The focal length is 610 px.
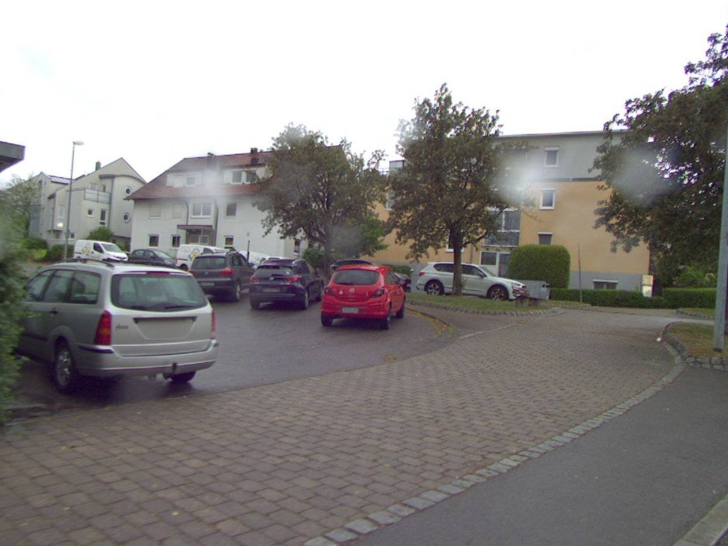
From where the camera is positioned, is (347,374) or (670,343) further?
(670,343)

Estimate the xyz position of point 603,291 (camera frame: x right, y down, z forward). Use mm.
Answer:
(12764, 983, 35024)

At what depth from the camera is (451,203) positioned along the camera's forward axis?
71.6 feet

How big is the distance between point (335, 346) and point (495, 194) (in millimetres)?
11823

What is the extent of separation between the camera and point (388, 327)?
48.7 feet

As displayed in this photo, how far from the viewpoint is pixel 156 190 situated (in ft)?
181

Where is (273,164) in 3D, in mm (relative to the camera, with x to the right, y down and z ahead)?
(-3946, -4503, 26001)

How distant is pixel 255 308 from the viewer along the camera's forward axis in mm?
17820

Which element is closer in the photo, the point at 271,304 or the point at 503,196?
the point at 271,304

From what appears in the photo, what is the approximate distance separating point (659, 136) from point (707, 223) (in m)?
2.12

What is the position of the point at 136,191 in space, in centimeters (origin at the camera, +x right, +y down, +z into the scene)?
(-2179, -754, 5620)

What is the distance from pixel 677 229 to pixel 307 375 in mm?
13272

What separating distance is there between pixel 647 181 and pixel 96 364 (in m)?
16.5

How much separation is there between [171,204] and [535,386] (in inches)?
1978

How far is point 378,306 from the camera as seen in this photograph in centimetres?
1452

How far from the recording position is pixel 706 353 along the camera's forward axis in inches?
468

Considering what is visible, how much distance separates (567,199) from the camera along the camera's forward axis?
40273 mm

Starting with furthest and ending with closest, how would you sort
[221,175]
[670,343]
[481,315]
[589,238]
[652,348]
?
[221,175], [589,238], [481,315], [670,343], [652,348]

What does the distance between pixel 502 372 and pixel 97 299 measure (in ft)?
19.9

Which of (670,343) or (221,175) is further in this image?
(221,175)

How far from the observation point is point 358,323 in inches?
601

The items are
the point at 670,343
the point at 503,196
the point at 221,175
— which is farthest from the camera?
the point at 221,175

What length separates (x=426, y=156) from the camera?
80.1ft
